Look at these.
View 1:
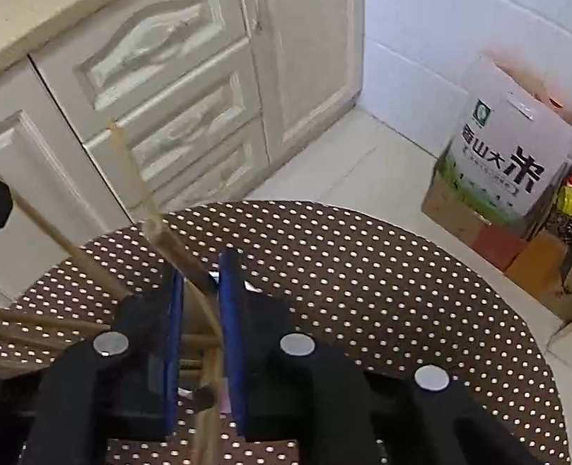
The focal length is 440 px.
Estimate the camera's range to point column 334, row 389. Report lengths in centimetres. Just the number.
7.6
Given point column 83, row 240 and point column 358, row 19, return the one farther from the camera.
point column 358, row 19
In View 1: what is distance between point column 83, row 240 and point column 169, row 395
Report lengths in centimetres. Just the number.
87.6
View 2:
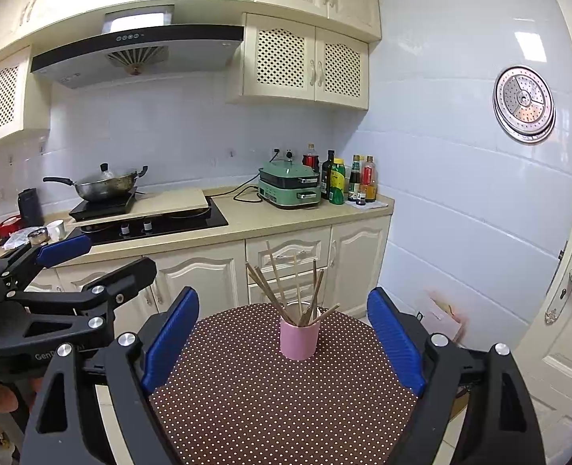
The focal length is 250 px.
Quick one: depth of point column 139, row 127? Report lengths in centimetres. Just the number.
104.4
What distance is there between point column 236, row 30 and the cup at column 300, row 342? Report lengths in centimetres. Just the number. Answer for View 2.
101.2
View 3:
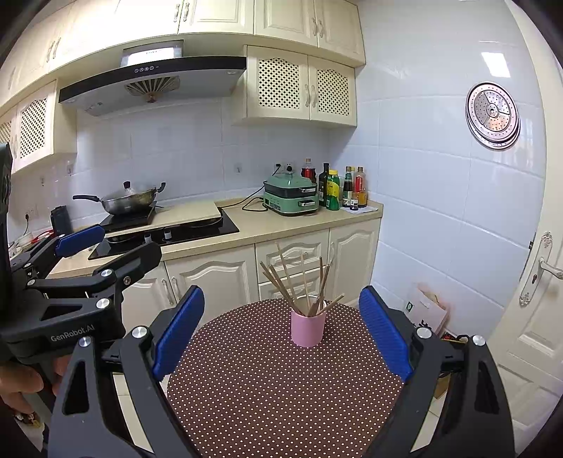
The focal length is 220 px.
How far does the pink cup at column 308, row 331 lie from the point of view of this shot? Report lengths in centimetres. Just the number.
44.8
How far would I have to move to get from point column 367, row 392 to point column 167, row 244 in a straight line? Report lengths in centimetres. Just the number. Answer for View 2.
75.1
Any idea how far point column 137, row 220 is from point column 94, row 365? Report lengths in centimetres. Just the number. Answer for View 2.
96.4
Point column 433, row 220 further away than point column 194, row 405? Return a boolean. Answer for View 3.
true
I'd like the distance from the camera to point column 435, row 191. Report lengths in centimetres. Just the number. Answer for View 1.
108.6
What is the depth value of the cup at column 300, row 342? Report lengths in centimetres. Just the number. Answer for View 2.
45.0
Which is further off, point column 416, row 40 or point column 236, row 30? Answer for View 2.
point column 416, row 40
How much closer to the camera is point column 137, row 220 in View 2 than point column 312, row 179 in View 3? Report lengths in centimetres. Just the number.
52.9
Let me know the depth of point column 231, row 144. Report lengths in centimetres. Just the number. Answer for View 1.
101.2
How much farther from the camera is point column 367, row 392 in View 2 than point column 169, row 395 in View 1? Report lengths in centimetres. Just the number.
31.5
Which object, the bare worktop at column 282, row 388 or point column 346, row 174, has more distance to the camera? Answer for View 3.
point column 346, row 174
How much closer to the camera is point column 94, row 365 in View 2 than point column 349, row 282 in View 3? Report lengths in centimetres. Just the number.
125.0
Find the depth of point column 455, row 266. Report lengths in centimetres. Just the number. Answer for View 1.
37.9
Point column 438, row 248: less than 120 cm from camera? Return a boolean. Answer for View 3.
true
